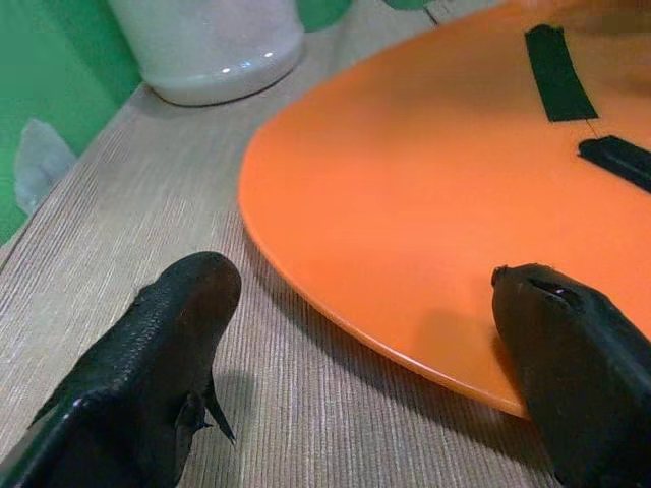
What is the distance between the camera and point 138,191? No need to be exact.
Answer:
Roughly 20 cm.
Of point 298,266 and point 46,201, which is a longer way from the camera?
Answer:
Point 46,201 is further away.
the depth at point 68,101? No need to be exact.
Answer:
Somewhere near 21 cm.
